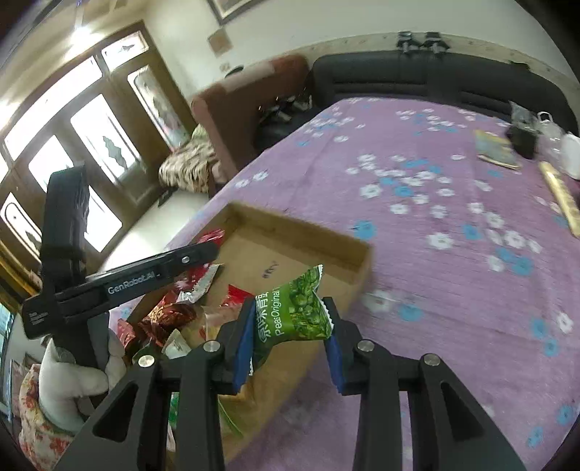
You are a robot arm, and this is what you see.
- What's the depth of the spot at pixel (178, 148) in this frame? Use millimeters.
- 2445 mm.
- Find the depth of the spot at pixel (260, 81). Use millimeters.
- 1118 mm.
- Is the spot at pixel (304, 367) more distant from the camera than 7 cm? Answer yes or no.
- Yes.
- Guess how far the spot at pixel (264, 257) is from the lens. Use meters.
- 0.253 m.
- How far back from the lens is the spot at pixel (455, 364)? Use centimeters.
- 11.9 cm.
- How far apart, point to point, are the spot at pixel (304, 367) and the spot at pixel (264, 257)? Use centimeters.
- 14.2 cm.
